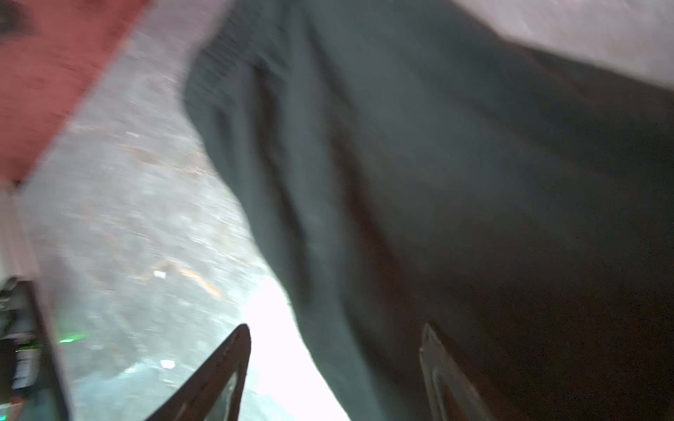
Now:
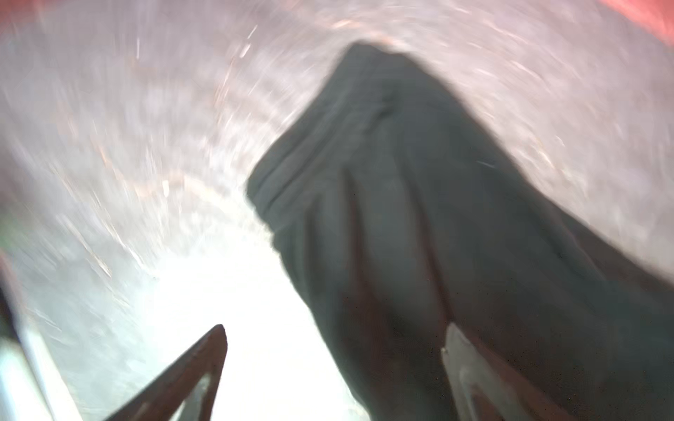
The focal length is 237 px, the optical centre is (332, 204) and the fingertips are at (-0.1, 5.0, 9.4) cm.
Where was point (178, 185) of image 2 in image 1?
[168, 267]
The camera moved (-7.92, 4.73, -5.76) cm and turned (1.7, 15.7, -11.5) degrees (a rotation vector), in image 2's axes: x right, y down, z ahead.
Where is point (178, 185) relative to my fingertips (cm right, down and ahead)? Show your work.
Match in image 1: (168, 267)
Lens distortion: small
With the camera's turn undone = (168, 267) rotated by (-1.7, -15.7, 11.5) degrees = (29, 242)
Parallax in x = 29 - 178 = -149 px
Pixels from centre = 29 - 332 = -303 px
Depth = (focal length * move right - pixels from centre * move ahead) / parallax = (237 * (-7.92) - (-303) * (-5.76)) / (-149) = (-1877.04 - 1745.28) / (-149) = -3622.32 / (-149) = 24.3 cm
Right of the camera ~ -15.8 cm
Down from the camera ~ -1.8 cm
Offset = (right, down, depth) - fingertips = (-15.8, -1.8, 24.3) - (-0.1, 5.0, 9.4) = (-15.7, -6.8, 14.9) cm
Between the fingers? no
